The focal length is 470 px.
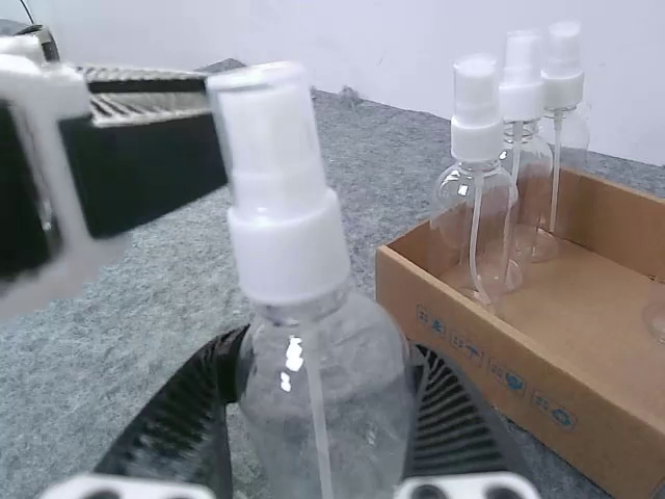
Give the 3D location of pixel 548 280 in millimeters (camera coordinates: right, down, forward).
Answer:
(133, 19, 304)

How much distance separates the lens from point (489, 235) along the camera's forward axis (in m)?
0.26

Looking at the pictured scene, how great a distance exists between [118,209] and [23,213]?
1.8 centimetres

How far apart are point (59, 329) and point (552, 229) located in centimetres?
33.7

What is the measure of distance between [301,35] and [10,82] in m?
0.56

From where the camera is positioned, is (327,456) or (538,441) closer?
(327,456)

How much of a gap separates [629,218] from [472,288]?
0.360ft

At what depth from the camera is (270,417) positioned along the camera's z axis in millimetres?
107

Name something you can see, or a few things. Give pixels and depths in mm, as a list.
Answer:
- bottle [323,386]: 102 mm

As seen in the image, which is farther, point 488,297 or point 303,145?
point 488,297

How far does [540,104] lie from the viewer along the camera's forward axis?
0.24m

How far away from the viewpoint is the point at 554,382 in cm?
19.9

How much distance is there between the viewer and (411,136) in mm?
501

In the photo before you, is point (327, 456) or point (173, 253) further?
point (173, 253)

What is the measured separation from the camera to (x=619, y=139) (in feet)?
1.40

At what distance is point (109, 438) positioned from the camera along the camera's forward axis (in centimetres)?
23.7

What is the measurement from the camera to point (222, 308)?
0.31m

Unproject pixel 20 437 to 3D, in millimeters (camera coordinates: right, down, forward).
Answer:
(-167, 97, 241)
